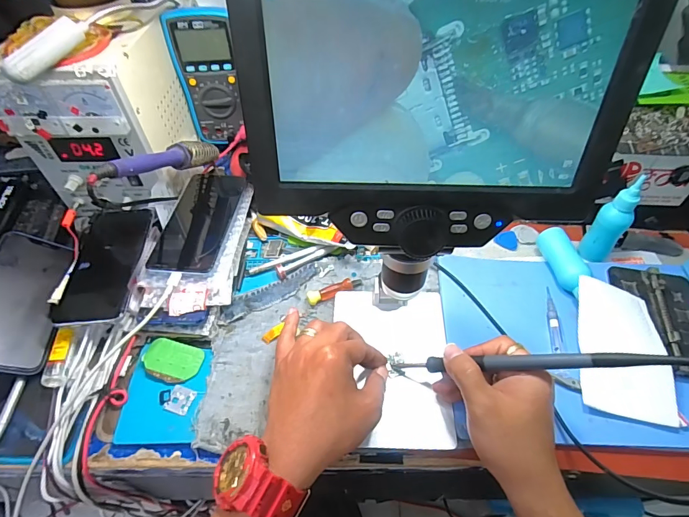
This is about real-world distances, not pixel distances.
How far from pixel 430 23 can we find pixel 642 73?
0.096 metres

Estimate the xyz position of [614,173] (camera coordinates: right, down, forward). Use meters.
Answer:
(0.317, -0.100, 0.447)

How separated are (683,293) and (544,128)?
0.392 meters

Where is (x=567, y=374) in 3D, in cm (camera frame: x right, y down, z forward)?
(22.2, 11.5, 38.1)

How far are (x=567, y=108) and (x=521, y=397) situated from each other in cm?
21.9

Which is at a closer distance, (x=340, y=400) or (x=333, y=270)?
(x=340, y=400)

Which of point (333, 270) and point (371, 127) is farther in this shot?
point (333, 270)

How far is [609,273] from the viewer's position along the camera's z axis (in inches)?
18.04

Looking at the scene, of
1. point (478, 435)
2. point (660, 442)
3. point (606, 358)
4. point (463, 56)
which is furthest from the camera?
point (660, 442)

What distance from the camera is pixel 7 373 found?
40.4 cm

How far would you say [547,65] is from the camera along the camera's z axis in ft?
0.558

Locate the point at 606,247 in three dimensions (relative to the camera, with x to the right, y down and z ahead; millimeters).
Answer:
(313, -13, 455)

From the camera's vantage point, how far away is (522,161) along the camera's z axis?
19.6cm

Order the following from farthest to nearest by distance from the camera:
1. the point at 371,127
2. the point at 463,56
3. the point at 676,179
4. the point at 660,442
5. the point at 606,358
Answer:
1. the point at 676,179
2. the point at 660,442
3. the point at 606,358
4. the point at 371,127
5. the point at 463,56

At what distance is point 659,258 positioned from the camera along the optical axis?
47.8 centimetres

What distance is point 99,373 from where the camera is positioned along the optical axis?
0.412 metres

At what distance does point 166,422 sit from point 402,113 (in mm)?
360

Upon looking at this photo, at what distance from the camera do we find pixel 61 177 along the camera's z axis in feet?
1.640

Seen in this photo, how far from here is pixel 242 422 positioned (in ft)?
1.247

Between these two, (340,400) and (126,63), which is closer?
(340,400)

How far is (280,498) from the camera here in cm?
28.0

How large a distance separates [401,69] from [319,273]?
12.91 inches

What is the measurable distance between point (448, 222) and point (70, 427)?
15.94 inches
